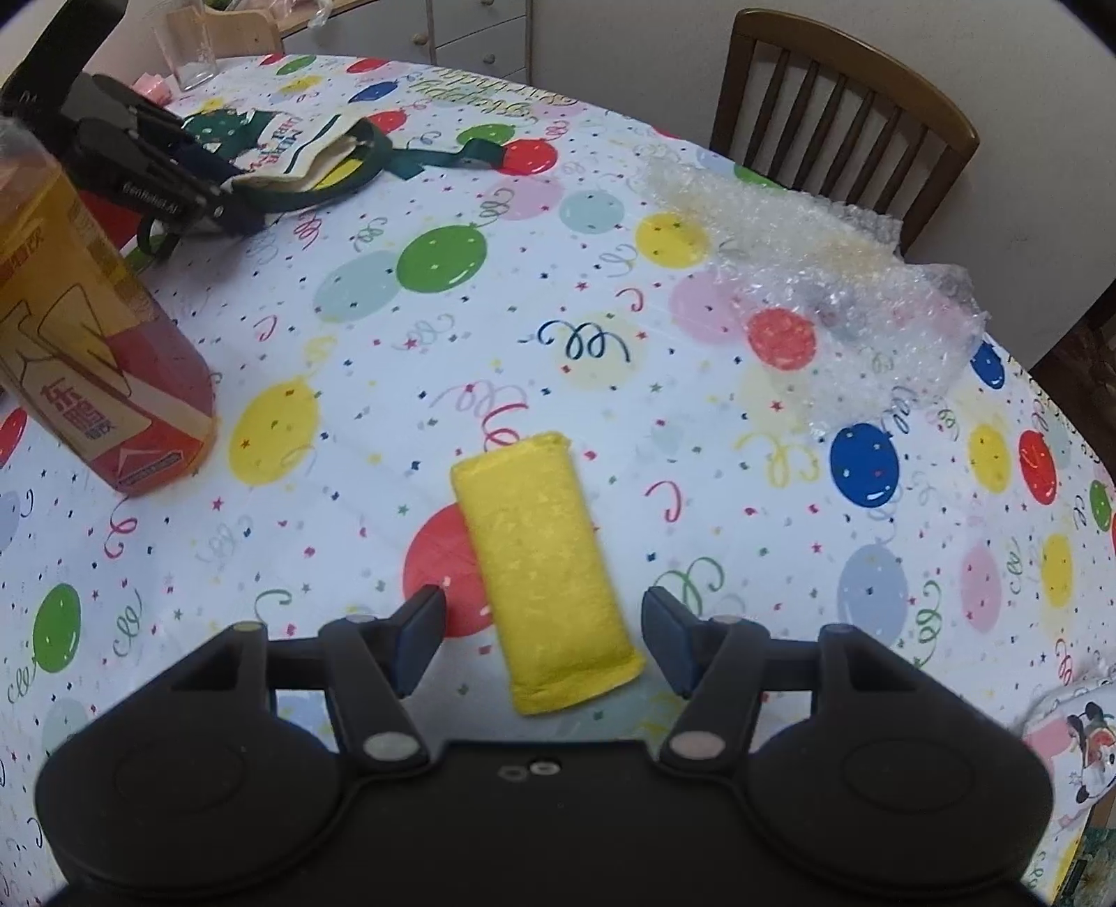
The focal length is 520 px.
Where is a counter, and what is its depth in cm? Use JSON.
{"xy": [697, 488], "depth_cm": 18.9}
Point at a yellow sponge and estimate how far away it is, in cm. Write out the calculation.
Location: (548, 569)
Edge pixels: (498, 448), (585, 702)
Apparent span = √((585 − 498)² + (702 − 448)²) = 268 px
Physical span ≈ 8.9 cm
Depth = focal length × physical span / apparent span = 520 × 8.9 / 268 = 17.3 cm
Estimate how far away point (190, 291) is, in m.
0.228
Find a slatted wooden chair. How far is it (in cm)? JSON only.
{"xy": [831, 102], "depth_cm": 61.0}
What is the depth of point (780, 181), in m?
0.790
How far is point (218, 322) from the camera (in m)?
0.218
